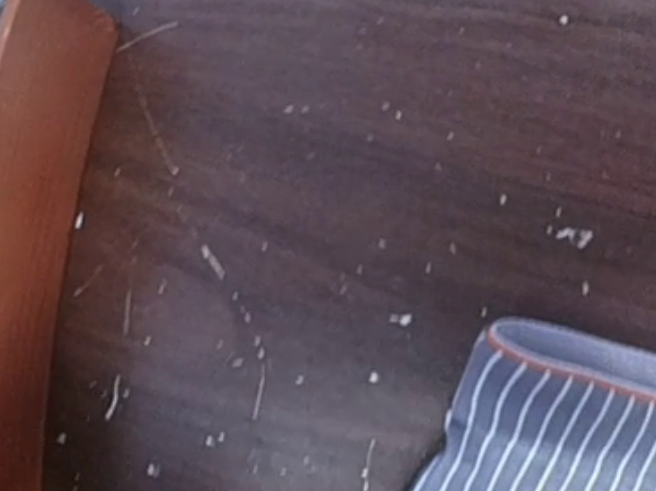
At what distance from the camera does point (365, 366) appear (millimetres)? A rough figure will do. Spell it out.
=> one hundred sixty-five millimetres
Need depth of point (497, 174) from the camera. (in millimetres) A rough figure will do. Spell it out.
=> one hundred fifty-four millimetres
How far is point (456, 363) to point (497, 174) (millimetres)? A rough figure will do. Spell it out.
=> fifty-one millimetres
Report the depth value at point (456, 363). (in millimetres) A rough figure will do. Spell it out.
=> one hundred fifty-five millimetres
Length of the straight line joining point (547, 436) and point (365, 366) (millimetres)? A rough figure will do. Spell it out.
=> fifty-three millimetres
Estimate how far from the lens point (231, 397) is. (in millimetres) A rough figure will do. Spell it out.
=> one hundred eighty millimetres
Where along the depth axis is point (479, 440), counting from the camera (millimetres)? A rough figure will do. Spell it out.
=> one hundred fifty-two millimetres
